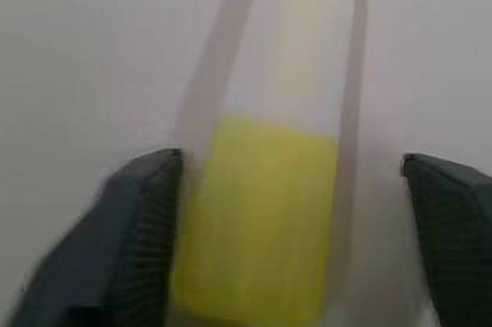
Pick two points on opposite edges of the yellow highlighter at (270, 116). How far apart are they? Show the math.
Actual size ≈ 2.4 cm
Edges: (221, 109), (339, 126)
Size in the image = √((339 - 221)² + (126 - 109)²) = 119 px
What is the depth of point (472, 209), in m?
0.073
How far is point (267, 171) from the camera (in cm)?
8.7
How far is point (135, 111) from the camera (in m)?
0.111
